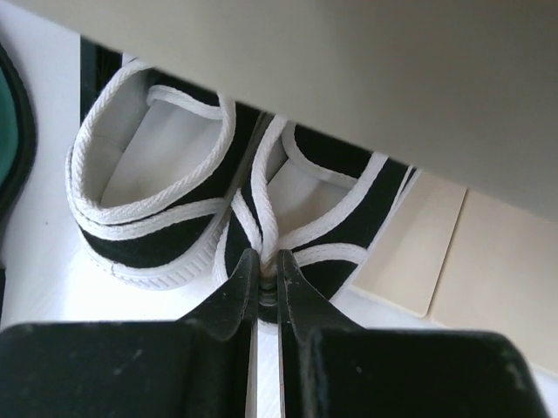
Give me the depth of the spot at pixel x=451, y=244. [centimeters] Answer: 22.1 cm.
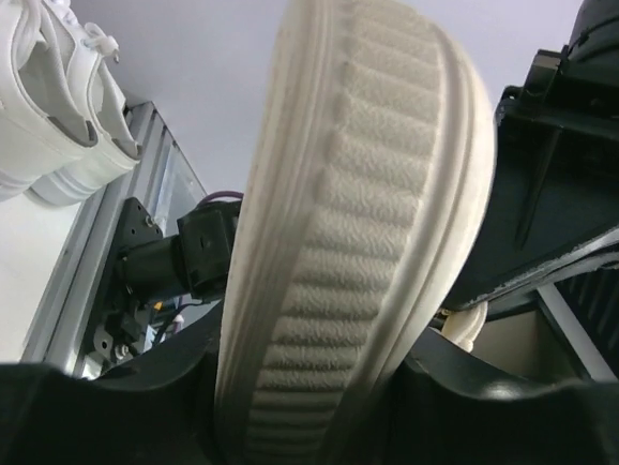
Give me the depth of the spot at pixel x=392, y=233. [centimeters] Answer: 7.1 cm.
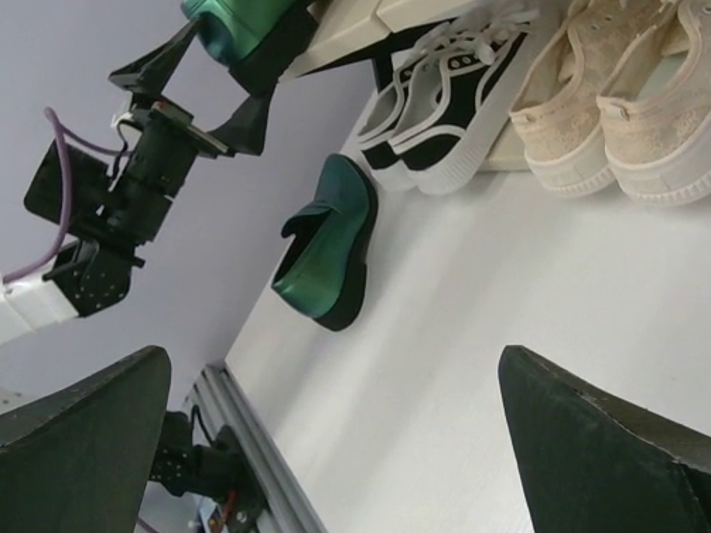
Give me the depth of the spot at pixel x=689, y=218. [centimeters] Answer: 40.8 cm.
